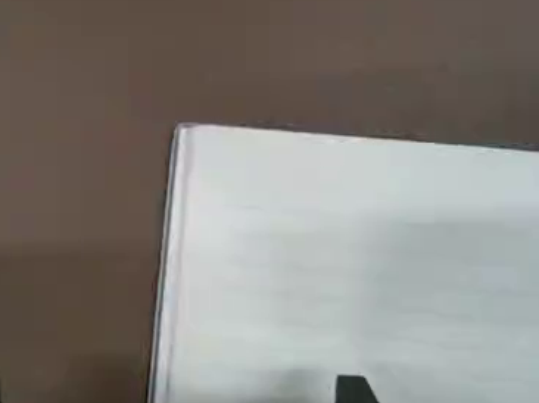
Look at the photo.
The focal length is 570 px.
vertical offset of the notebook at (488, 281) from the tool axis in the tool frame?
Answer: Up by 2.5 centimetres.
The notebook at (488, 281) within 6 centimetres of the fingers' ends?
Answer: No.
